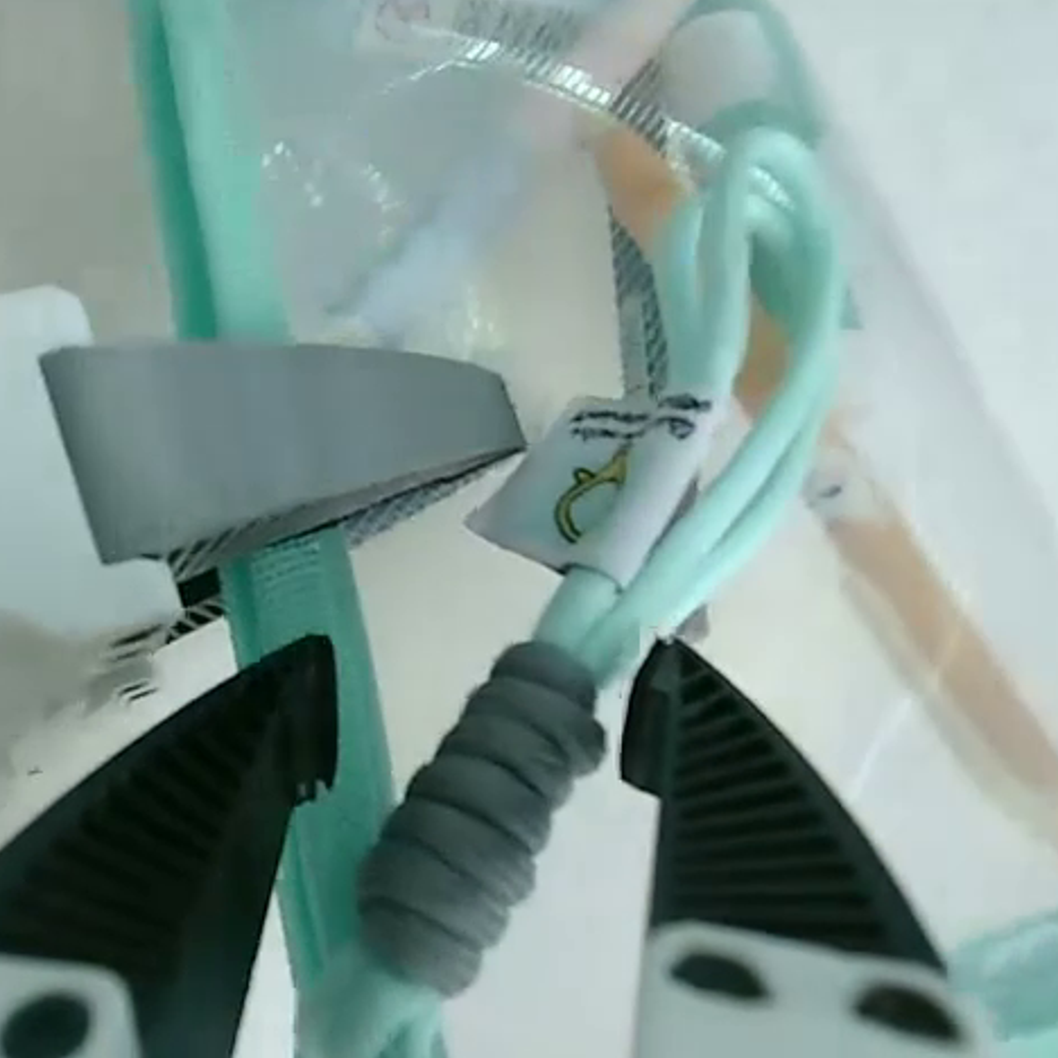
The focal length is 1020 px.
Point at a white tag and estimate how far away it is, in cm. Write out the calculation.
Position in the image: (591, 500)
Opposite edges: (541, 562), (650, 399)
Size in pixels = √((650 − 541)² + (562 − 399)²) = 196 px
Actual size ≈ 2.9 cm
Distance from the camera = focal length × actual size ÷ size in pixels = 1020 × 2.9 ÷ 196 = 15.1 cm
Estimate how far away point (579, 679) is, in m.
0.130
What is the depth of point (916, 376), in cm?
26.6
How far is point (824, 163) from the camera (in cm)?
25.2
